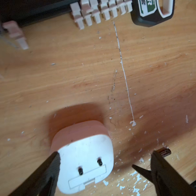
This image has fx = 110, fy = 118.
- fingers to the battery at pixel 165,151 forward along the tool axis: 12.8 centimetres.
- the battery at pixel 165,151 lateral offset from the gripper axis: 15.4 centimetres to the right.
